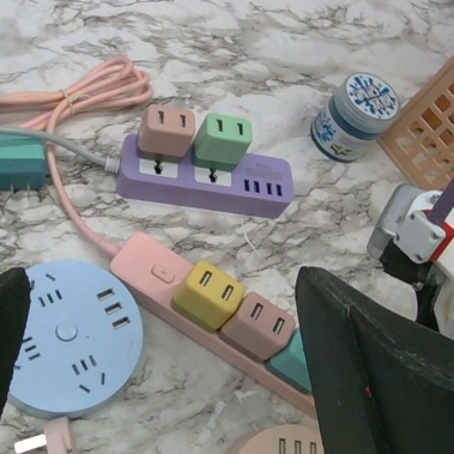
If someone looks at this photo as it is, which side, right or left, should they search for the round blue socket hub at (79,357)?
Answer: left
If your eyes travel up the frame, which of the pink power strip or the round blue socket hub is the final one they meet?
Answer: the pink power strip
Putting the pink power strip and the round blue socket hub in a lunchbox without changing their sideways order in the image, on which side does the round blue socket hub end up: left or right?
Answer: left
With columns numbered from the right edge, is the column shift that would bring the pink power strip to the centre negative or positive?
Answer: negative
